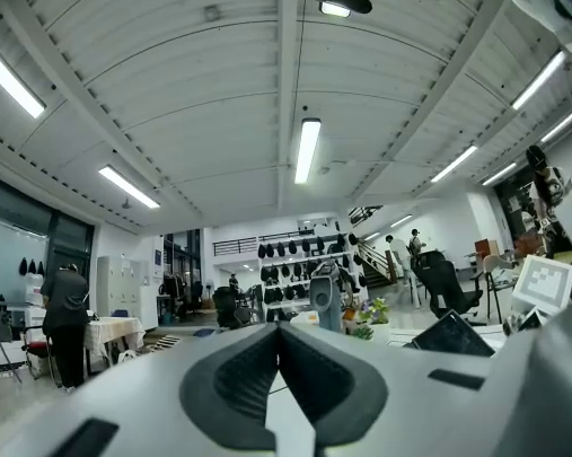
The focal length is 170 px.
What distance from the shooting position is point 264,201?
3.857 m

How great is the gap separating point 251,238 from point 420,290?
530.2 cm

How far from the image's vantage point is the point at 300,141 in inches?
75.84

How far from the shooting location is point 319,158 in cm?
274.0

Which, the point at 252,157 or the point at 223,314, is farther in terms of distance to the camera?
the point at 223,314

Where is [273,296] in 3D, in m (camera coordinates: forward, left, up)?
(2.896, 0.215, -1.213)

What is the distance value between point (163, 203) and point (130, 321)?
2323 mm

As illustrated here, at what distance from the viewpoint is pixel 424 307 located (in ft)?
9.152

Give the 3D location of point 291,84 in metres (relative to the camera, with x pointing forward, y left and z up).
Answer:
(1.393, -0.070, 1.397)

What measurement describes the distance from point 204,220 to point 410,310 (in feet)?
16.421

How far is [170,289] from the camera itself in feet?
14.175

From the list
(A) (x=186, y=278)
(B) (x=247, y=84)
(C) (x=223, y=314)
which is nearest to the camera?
(B) (x=247, y=84)

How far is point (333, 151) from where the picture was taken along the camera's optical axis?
8.605 feet

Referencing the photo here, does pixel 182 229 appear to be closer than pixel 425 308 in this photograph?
No

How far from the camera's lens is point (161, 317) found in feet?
11.723

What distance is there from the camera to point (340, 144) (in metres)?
2.493

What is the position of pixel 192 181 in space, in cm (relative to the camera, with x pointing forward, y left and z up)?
(263.0, 157.6, 82.9)

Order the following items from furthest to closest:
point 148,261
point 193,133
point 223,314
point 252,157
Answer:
point 148,261
point 223,314
point 252,157
point 193,133

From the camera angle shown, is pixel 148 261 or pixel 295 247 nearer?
pixel 295 247

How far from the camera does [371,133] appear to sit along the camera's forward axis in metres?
2.309

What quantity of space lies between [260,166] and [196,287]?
426.7cm

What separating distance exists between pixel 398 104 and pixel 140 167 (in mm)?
3530

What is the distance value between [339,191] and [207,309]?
17.199 feet
